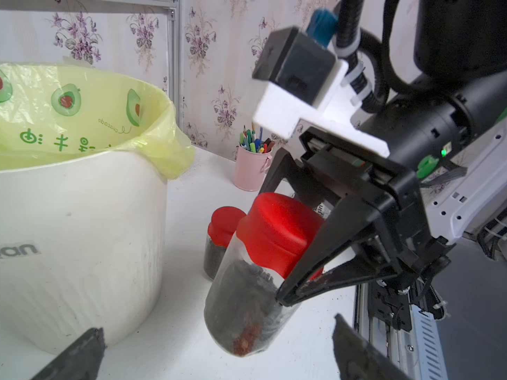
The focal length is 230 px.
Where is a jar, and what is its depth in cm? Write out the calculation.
Position in the image: (245, 316)
Edges: (230, 353), (295, 200)
Apparent span = √((295 − 230)² + (353 − 200)²) = 166 px
Physical span ≈ 14.1 cm
Distance from the camera = focal length × physical span / apparent span = 230 × 14.1 / 166 = 19.5 cm
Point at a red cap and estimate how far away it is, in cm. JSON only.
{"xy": [280, 225], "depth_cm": 16.0}
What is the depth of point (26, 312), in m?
0.242
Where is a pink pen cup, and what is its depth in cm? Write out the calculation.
Position in the image: (252, 164)
Edges: (247, 190), (254, 153)
Apparent span = √((254 − 247)² + (190 − 153)²) = 38 px
Physical span ≈ 10.7 cm
Distance from the camera = focal length × physical span / apparent span = 230 × 10.7 / 38 = 64.8 cm
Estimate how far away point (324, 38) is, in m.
0.123
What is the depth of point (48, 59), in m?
0.513
